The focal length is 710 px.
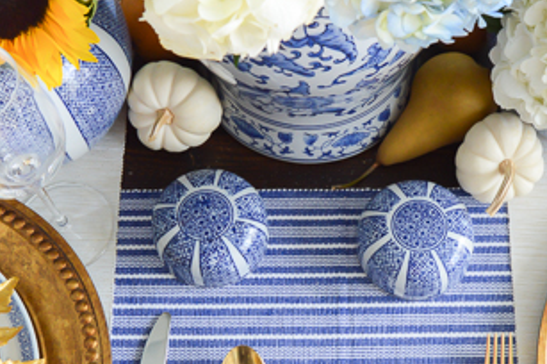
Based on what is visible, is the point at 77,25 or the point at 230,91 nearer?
the point at 77,25

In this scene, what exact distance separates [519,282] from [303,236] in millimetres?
227

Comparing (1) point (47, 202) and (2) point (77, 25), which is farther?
(1) point (47, 202)

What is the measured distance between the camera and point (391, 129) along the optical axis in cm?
77

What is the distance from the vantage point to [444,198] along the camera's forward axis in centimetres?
68

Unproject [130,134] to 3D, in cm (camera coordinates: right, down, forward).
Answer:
(-16, -5, 81)

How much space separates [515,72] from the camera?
24.9 inches

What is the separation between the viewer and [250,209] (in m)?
0.69

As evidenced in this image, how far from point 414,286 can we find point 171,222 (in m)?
0.24

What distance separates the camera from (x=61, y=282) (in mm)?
709

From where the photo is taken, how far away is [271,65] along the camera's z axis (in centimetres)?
59

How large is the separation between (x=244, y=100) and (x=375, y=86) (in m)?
0.13

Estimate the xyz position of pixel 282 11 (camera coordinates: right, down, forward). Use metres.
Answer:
(0.01, -0.09, 0.40)

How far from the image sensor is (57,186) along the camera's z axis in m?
0.78

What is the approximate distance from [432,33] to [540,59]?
7.8 inches

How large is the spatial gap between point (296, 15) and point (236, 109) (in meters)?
0.35

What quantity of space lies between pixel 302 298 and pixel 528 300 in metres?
0.23

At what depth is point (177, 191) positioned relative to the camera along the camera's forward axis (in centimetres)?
70

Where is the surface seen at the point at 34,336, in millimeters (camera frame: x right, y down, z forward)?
(-222, 145, 671)

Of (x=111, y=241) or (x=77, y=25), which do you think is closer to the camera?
(x=77, y=25)

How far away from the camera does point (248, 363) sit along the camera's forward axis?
0.68 m
